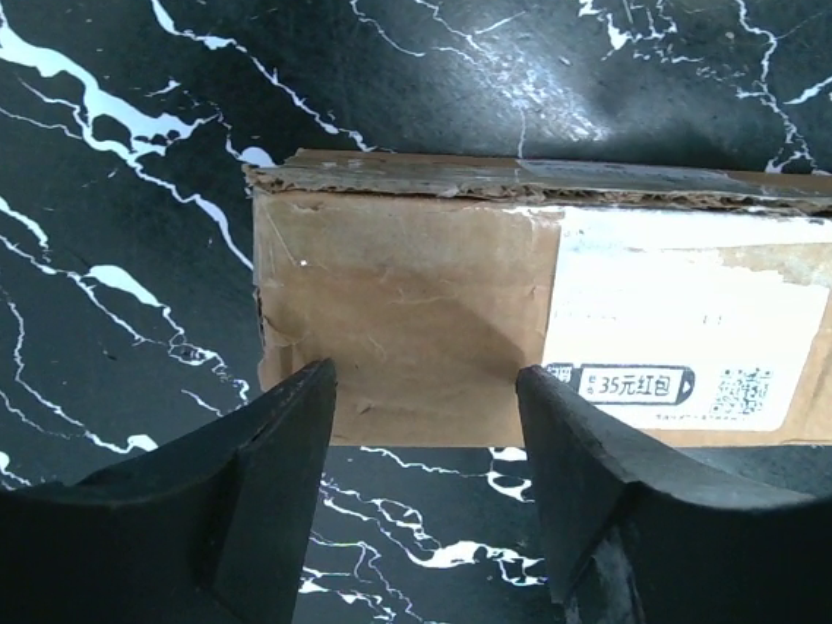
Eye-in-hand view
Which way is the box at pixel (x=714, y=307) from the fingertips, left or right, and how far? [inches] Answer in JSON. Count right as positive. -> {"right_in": 3.0}
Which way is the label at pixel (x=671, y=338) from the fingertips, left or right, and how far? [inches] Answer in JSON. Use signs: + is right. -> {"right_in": 2.6}
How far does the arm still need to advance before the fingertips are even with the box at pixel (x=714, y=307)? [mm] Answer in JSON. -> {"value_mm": 13}
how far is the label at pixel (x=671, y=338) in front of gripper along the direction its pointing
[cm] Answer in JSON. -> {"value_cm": 0.8}
